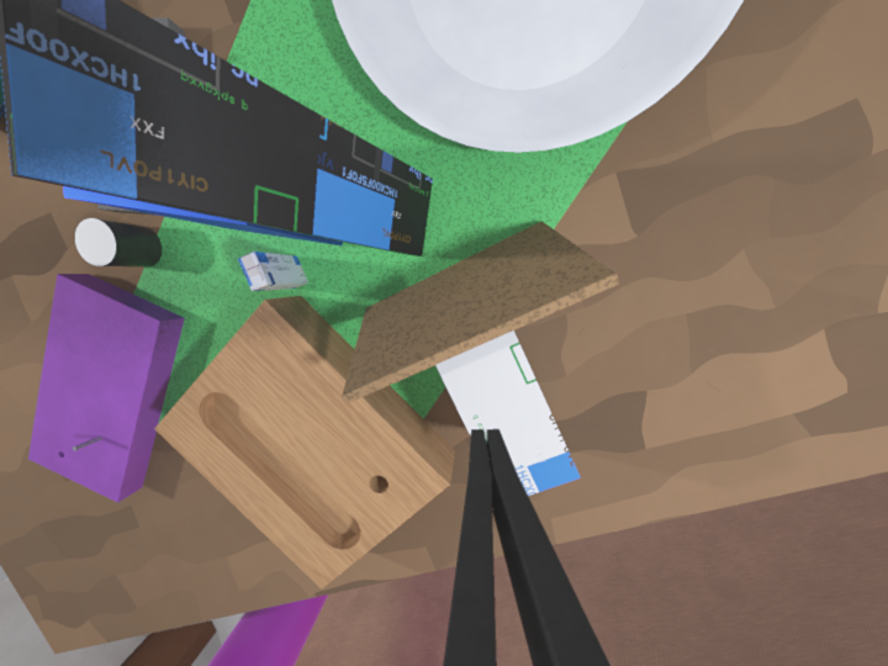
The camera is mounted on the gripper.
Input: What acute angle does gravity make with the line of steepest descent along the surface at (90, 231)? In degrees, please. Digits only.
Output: 90
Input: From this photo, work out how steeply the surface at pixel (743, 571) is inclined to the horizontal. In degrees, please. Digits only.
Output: 90
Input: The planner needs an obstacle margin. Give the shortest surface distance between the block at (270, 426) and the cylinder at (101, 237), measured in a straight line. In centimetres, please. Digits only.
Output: 11.6
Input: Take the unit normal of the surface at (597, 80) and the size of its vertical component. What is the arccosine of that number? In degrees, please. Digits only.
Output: 27
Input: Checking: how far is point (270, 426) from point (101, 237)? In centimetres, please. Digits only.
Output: 20.0
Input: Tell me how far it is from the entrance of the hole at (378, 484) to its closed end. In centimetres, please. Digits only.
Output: 1.8
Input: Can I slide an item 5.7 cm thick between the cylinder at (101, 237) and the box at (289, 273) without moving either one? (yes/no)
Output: yes
